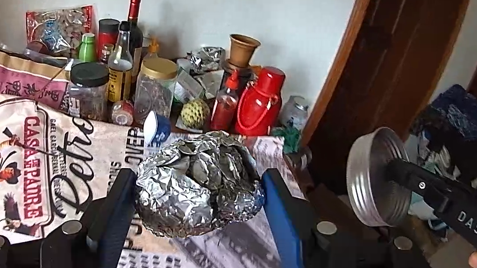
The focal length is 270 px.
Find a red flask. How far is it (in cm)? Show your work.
Location: (260, 103)
Edges: (252, 135), (269, 66)
Size in the image = √((269 − 252)² + (135 − 66)²) = 71 px
Real size ≈ 17.6 cm
Depth = focal length × real size / size in the image = 270 × 17.6 / 71 = 66.9 cm
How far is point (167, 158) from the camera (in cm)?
10.5
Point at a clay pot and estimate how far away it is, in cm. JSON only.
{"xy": [242, 47], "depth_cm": 69.0}
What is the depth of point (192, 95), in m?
0.767
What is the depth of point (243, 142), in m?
0.690
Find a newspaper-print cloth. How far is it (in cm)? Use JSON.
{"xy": [34, 165], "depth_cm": 47.9}
